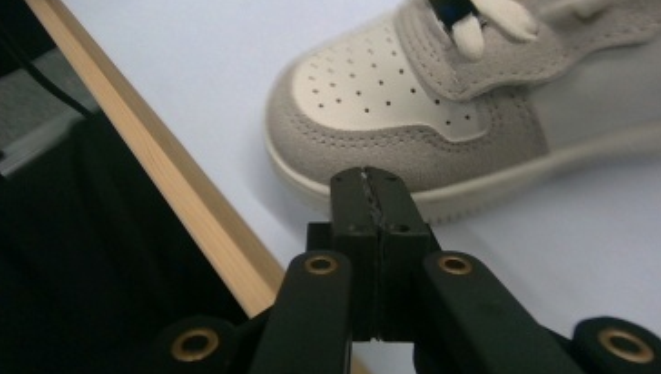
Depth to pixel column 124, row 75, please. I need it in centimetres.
Maybe 19.3 centimetres.

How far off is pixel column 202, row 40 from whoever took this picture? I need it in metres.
0.196 metres from the camera.

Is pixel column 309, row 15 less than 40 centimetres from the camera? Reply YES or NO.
YES

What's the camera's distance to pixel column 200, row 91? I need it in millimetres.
The depth is 177 millimetres.

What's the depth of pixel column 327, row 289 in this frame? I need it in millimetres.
Estimated at 65 millimetres.

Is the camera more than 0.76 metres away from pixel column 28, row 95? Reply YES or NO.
YES

